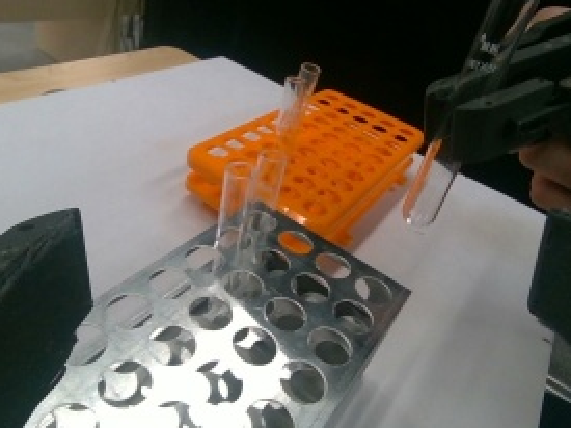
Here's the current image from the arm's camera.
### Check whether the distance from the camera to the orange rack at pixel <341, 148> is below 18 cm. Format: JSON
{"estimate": false}

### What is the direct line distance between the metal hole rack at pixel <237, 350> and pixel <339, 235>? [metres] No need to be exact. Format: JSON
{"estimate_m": 0.18}

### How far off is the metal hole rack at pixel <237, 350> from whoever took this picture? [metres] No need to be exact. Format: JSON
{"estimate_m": 0.18}

